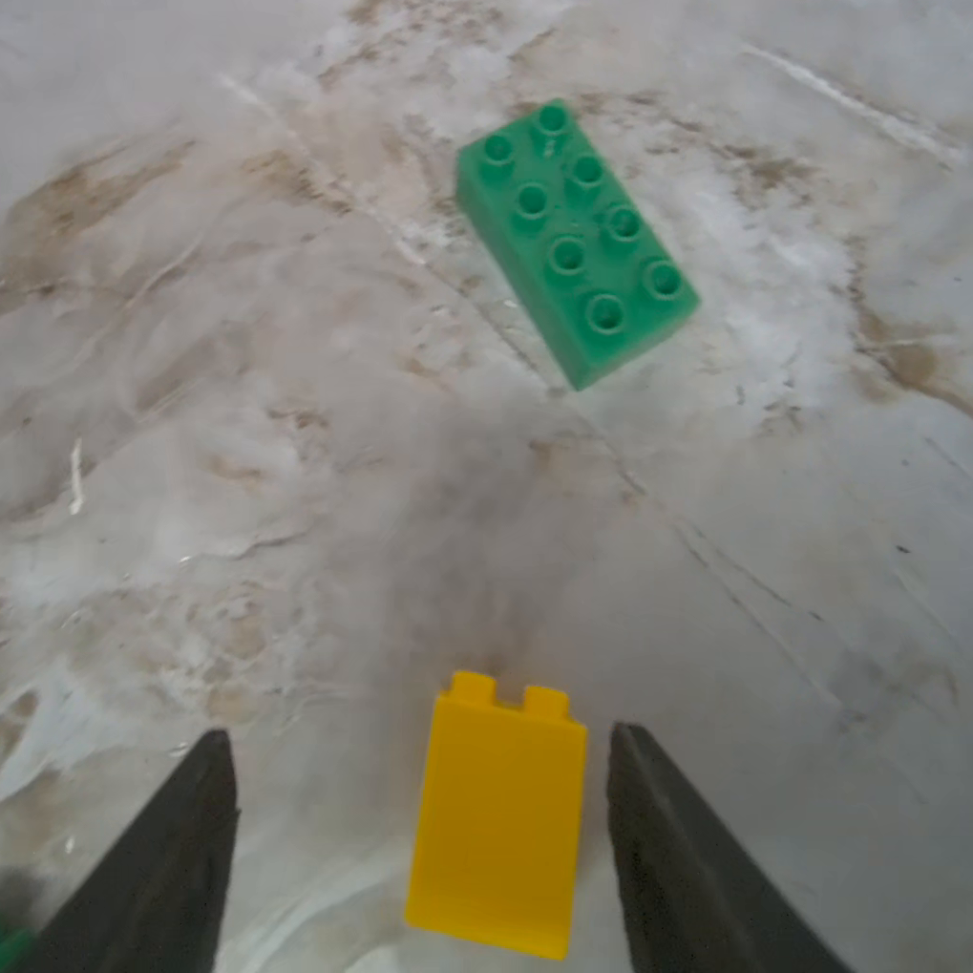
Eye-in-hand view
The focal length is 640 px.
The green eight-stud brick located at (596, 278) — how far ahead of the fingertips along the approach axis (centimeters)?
~8.8cm
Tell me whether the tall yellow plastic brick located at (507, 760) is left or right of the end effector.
Right
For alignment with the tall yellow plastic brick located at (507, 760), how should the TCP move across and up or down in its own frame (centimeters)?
1.6cm to the right; 3.2cm down
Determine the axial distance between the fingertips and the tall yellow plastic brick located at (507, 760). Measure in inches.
~0.9in
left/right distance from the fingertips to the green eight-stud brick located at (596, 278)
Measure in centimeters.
3.9cm to the right
